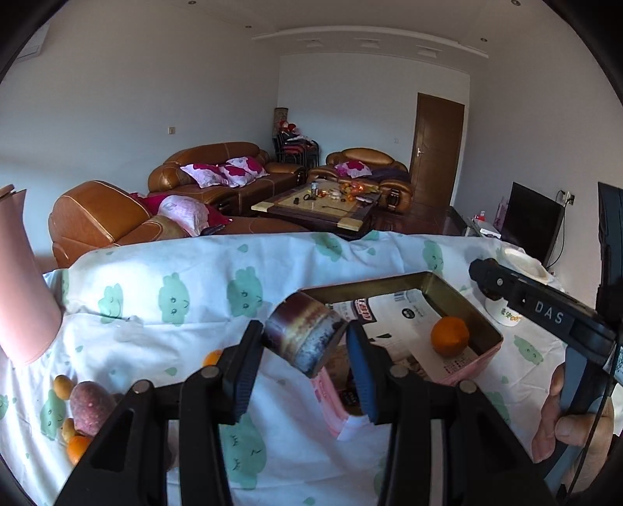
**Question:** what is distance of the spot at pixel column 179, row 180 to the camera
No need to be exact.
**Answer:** 2.0 meters.

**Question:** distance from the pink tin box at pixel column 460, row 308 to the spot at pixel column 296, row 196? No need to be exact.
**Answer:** 1.8 meters.

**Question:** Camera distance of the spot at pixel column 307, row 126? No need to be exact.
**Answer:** 3.9 meters.

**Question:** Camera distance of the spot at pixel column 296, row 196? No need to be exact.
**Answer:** 1.9 meters.

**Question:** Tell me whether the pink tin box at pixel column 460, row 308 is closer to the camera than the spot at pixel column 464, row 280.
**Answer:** Yes.

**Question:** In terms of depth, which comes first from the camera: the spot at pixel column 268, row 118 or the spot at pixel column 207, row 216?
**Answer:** The spot at pixel column 207, row 216.

